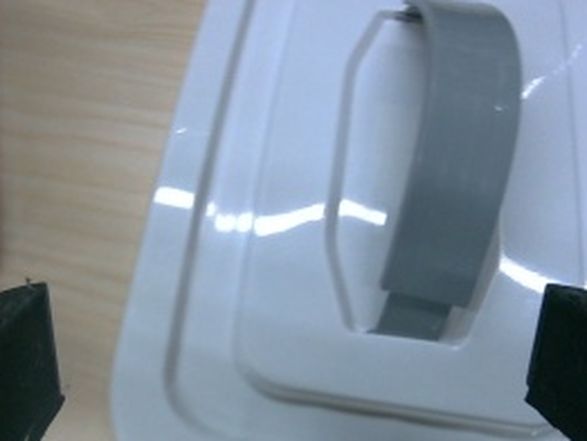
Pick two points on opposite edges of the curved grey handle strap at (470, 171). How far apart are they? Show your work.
Actual size ≈ 2.4 cm
Edge pixels: (413, 166), (507, 175)
Size in the image = √((507 - 413)² + (175 - 166)²) = 94 px
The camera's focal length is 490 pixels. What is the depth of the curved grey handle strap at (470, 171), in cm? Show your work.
Depth = focal length · actual size / size in the image = 490 · 2.4 / 94 = 12.5 cm
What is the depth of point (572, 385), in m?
0.078
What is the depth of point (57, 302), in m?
0.174
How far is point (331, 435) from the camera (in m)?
0.145
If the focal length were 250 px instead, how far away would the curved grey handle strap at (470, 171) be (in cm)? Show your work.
Depth = focal length · actual size / size in the image = 250 · 2.4 / 94 = 6.4 cm
